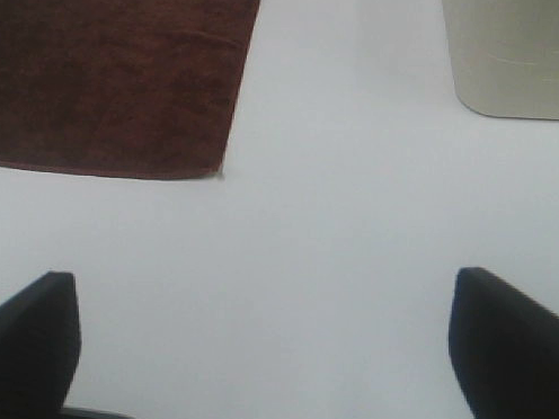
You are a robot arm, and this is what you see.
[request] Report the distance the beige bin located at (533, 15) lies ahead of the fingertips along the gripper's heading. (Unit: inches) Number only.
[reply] 11.4
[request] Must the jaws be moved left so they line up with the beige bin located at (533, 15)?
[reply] No
